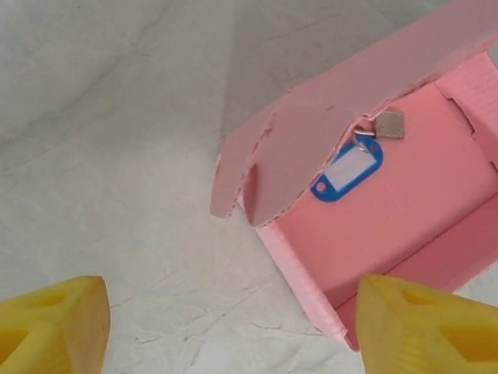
Turn this picture through a half turn: is the blue key tag @ (x=357, y=161) then on the left or right of it?
Answer: Left.
Were the blue key tag @ (x=357, y=161) moved across to the gripper's other side, would it appear left of the gripper in the image?
Answer: Yes.
